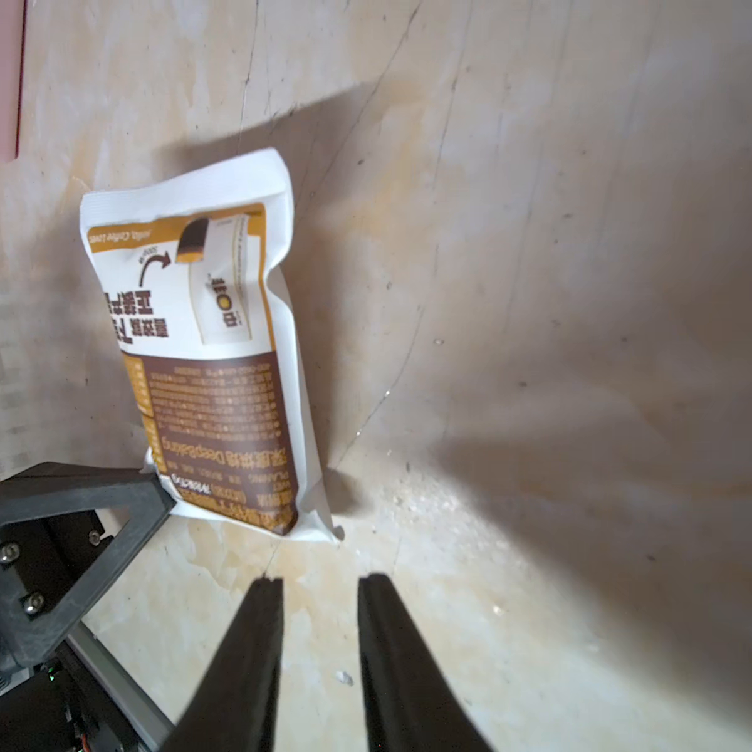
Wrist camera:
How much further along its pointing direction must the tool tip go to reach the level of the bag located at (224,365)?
43 mm.
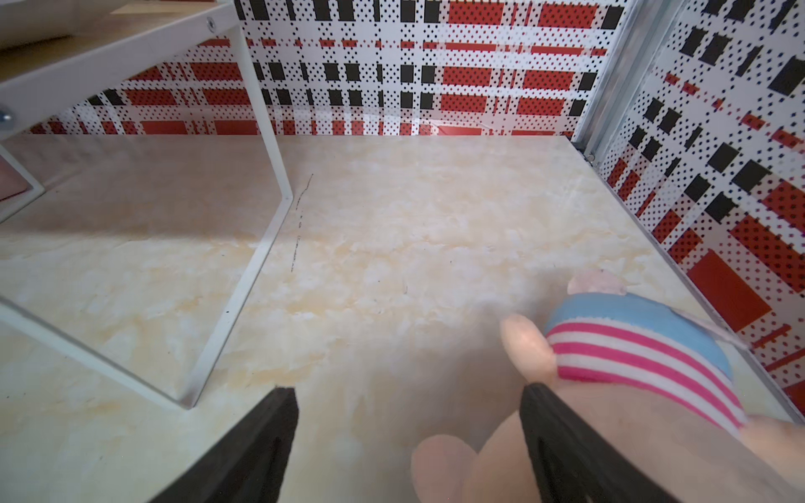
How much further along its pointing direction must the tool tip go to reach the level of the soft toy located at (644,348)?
34 mm.
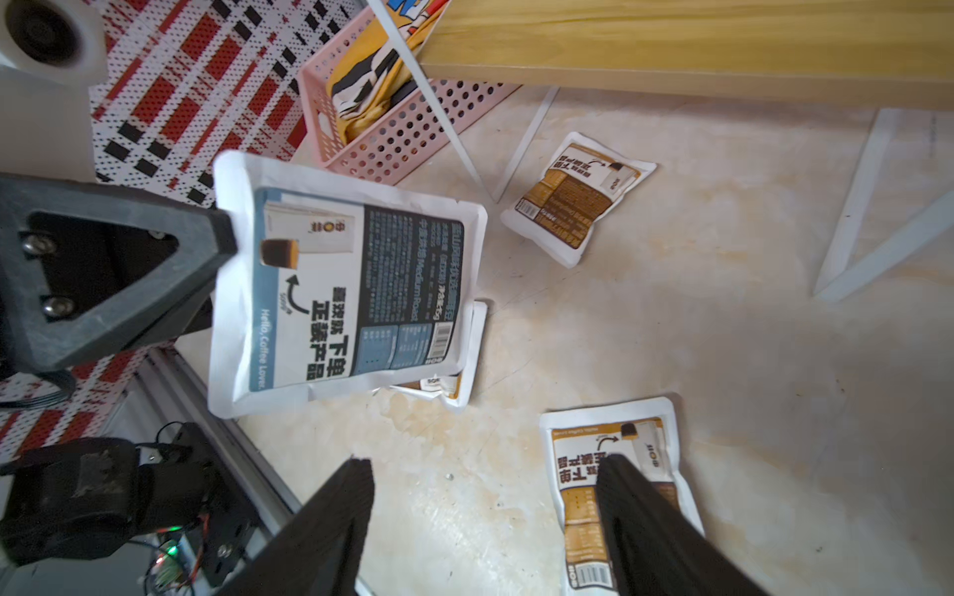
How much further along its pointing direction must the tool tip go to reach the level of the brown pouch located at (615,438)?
111 mm.
